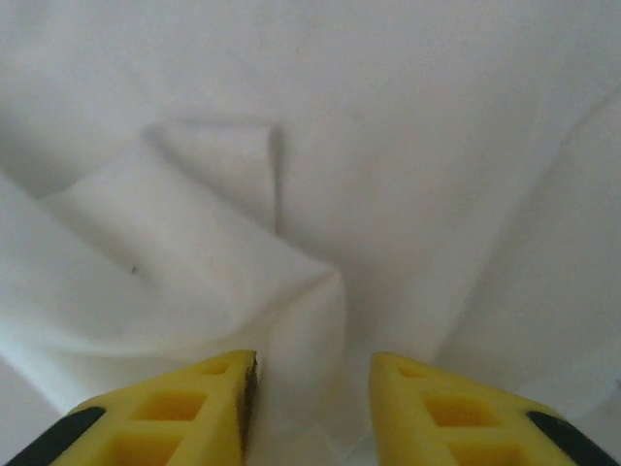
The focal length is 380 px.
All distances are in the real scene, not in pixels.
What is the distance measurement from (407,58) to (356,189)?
34 mm

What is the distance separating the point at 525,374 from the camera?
9.6cm

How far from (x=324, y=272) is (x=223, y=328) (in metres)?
0.03

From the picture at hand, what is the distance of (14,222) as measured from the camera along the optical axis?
0.364 ft

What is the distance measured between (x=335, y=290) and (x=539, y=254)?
0.163 feet

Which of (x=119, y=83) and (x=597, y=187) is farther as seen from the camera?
(x=119, y=83)

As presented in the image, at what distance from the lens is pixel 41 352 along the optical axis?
113 millimetres

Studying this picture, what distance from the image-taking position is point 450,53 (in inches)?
3.46

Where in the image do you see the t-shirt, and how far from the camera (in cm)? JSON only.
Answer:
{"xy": [291, 291], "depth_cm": 9.5}

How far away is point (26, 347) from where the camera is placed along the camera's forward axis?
0.11 m

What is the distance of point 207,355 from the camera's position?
0.10m

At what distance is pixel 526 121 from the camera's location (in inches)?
3.40

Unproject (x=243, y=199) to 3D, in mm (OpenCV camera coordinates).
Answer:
(-19, -10, 108)

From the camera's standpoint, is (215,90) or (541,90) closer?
(541,90)

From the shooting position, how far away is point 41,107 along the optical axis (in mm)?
121

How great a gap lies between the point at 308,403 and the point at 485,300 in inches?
2.01

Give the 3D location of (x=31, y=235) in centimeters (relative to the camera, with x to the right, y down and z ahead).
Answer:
(-8.0, 0.1, 10.9)
